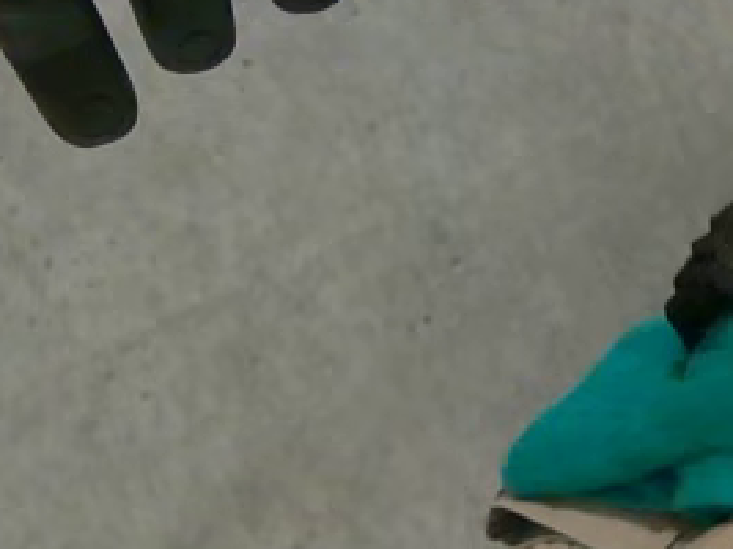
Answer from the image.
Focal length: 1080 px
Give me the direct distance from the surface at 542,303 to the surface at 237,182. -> approximately 35.5 cm
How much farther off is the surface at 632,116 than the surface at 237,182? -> approximately 40.7 cm
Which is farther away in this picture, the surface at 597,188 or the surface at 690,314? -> the surface at 597,188
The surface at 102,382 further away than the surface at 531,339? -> no
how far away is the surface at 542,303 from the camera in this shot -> approximately 107.4 cm
